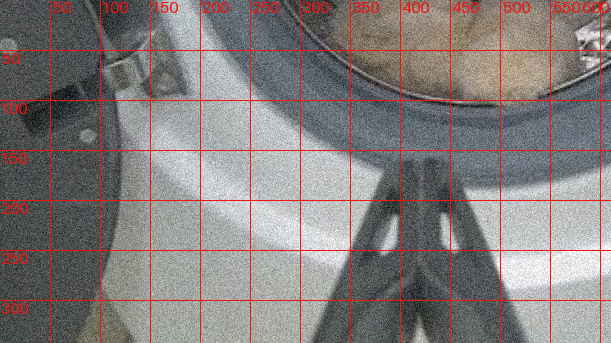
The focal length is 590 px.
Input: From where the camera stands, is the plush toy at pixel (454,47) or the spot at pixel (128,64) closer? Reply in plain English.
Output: Looks like the spot at pixel (128,64).
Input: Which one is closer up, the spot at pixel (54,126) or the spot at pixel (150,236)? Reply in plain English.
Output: The spot at pixel (54,126) is closest.
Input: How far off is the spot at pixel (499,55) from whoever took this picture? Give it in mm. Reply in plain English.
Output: It's 422 mm away.
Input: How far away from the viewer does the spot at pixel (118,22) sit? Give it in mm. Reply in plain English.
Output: About 350 mm from the camera.
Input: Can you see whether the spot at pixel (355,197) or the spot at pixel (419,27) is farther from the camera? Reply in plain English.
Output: The spot at pixel (419,27) is the farther one.
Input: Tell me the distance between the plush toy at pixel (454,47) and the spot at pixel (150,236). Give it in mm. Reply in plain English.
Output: ~267 mm
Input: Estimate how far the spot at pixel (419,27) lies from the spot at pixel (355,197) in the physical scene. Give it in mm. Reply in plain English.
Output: About 163 mm apart.
